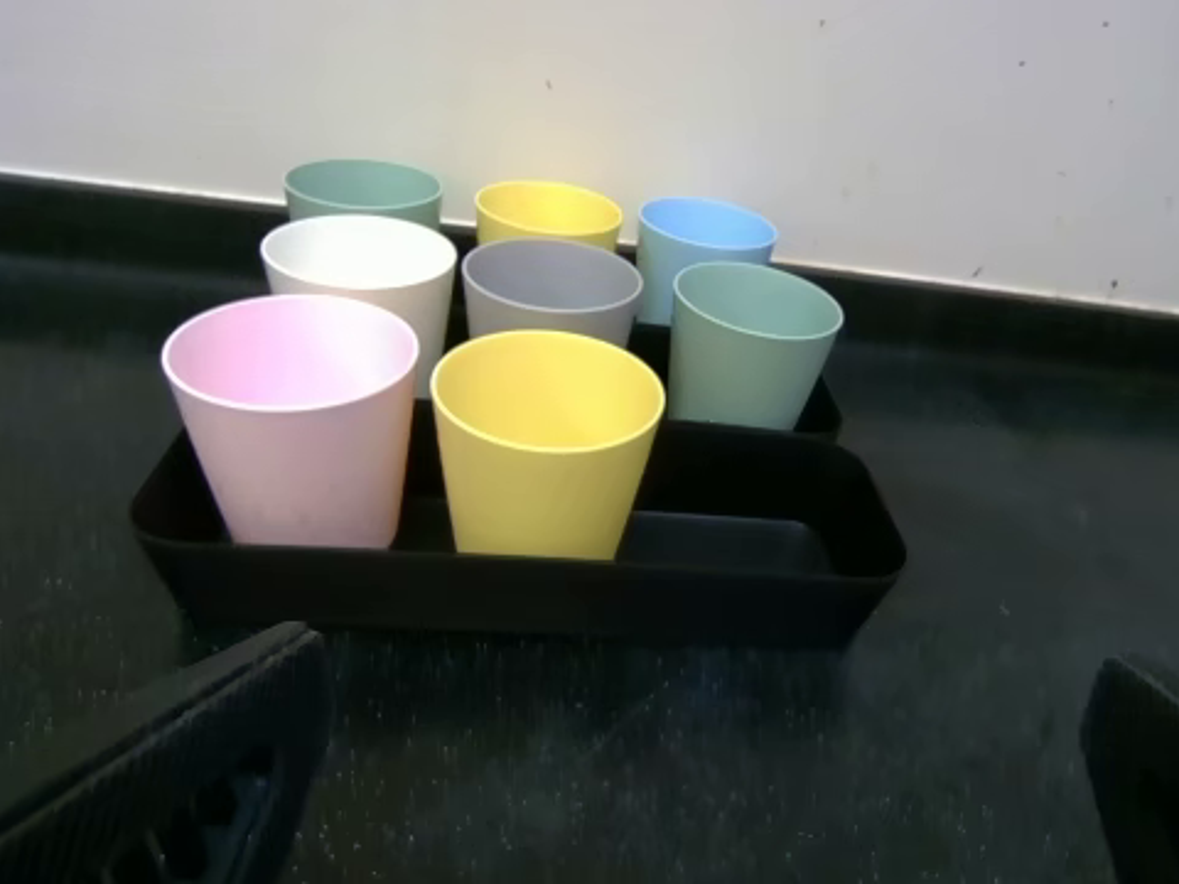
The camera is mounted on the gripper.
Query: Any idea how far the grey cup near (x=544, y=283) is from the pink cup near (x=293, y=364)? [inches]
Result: Approx. 4.7 in
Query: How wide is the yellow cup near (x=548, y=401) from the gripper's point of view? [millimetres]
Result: Approx. 66 mm
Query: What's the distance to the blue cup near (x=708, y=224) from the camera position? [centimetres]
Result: Approx. 44.5 cm
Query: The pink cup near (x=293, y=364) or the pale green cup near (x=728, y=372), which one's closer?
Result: The pink cup
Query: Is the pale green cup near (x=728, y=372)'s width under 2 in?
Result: Nope
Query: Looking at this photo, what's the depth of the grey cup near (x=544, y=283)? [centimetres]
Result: Approx. 36.1 cm
